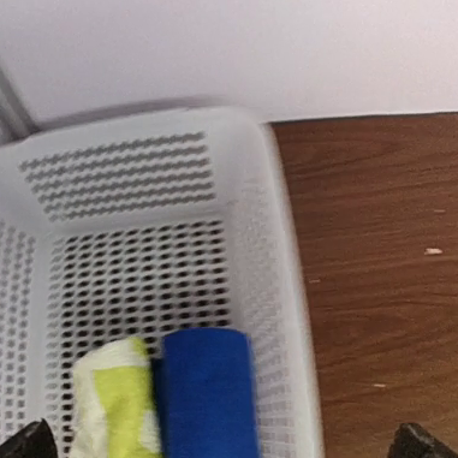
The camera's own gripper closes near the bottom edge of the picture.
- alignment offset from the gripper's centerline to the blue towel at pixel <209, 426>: Left: 0.8cm, down: 12.9cm
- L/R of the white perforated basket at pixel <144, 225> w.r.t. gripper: Left
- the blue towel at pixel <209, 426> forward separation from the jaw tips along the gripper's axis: 11.7cm
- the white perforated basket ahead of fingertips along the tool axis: 29.9cm
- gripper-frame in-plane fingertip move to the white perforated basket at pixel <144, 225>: Left: 7.6cm, down: 5.8cm
